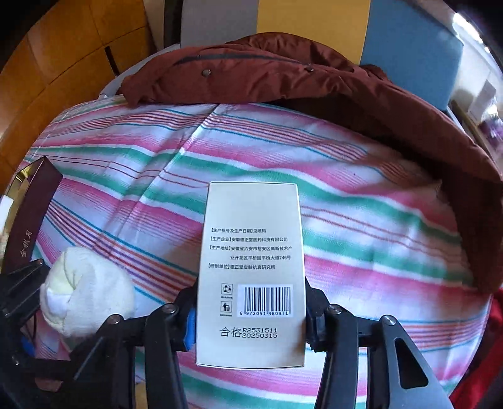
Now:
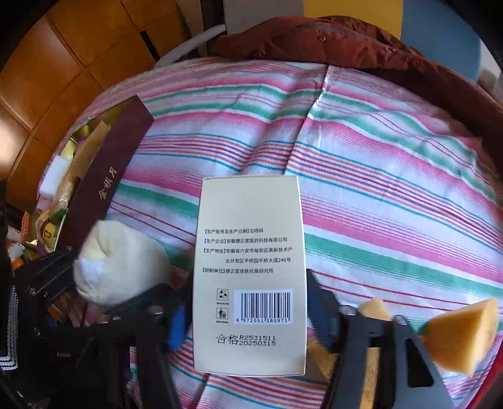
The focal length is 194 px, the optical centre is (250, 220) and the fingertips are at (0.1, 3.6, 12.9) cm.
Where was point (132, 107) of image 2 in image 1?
[41, 171]
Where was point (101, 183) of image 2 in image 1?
[21, 243]
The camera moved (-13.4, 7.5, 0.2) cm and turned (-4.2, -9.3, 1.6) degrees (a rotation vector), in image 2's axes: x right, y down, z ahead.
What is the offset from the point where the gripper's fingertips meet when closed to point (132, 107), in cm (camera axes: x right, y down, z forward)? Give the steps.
Match in image 1: (41, 171)
Lens distortion: too large to triangulate
Depth ~ 19.4 cm
Right of the camera ~ -16.0 cm
Down from the camera ~ -15.3 cm
From the fingertips = (right, down, depth) - fingertips = (-16.0, -15.3, 19.4) - (0.1, 3.6, 12.9) = (-16.1, -18.9, 6.5) cm
Would closing now pinch that exact spot? no
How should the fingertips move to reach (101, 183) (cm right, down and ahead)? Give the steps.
Match in image 1: (21, 243)
Lens distortion: too large to triangulate
Depth ~ 17.3 cm
Right of the camera ~ -17.4 cm
Down from the camera ~ -4.3 cm
From the fingertips = (right, down, depth) - fingertips = (-17.4, -4.3, 17.3) - (0.1, 3.6, 12.9) = (-17.5, -7.9, 4.4) cm
Would closing now pinch that exact spot? no
